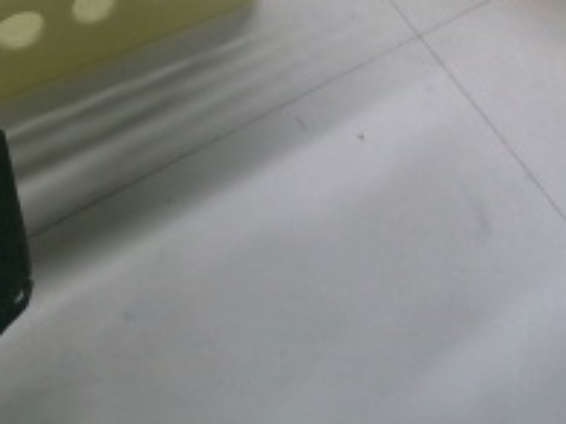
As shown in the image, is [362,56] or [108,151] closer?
[108,151]

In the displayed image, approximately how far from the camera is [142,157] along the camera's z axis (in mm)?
139

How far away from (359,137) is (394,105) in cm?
1.3

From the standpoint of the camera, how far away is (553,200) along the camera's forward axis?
0.500 ft

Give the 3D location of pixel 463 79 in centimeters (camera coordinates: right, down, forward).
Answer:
(4.7, -3.4, 16.1)

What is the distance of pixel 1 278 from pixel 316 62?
0.100 meters

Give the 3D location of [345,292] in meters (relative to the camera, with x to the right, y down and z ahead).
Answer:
(0.013, 0.017, 0.136)

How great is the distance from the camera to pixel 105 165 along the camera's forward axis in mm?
137

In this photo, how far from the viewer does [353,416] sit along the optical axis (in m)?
0.126

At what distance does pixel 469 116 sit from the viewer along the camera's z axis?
15.7 cm

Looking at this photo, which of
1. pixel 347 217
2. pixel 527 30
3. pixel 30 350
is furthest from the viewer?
pixel 527 30

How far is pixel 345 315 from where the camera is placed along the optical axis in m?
0.134

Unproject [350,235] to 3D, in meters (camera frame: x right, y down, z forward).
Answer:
(0.015, 0.005, 0.141)

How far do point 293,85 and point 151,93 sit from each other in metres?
0.034

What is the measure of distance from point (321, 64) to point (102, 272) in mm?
73

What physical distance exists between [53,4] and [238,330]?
0.238 ft

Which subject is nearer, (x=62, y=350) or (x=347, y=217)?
(x=62, y=350)

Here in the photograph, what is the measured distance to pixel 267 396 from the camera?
0.125 meters

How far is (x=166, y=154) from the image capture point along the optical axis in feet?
0.461

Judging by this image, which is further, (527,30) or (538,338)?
(527,30)

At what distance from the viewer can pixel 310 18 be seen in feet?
0.526

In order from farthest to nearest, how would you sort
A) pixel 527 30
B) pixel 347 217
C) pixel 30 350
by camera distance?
pixel 527 30 > pixel 347 217 > pixel 30 350

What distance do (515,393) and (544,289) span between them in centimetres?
2.6
